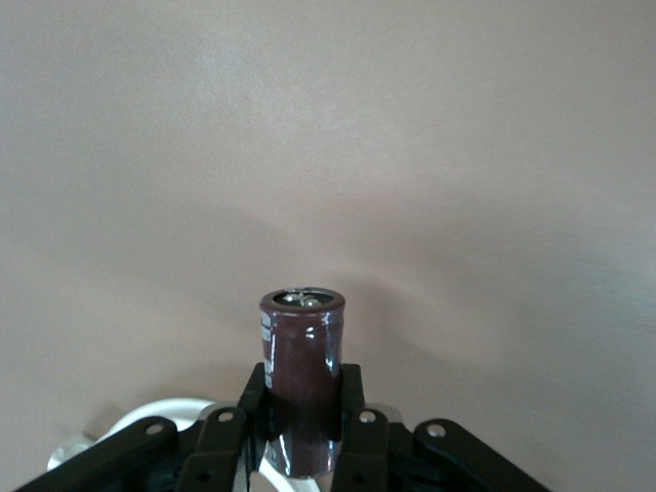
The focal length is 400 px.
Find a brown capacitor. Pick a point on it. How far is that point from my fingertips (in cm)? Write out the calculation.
Where the fingertips would meet: at (306, 400), depth ~ 16.4 cm
Brown capacitor: at (301, 318), depth ~ 12.7 cm
Ahead = object depth - fingertip depth = 12.7 - 16.4 = -3.7 cm
Right of the fingertips ~ 0.1 cm
Down from the fingertips ~ -4.1 cm
Total distance = sqrt(ahead**2 + right**2 + down**2) = sqrt((-3.7)**2 + 0.1**2 + (-4.1)**2) = 5.5 cm
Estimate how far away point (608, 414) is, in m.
0.199
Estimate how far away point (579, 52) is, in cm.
17.5
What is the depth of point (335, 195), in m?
0.206
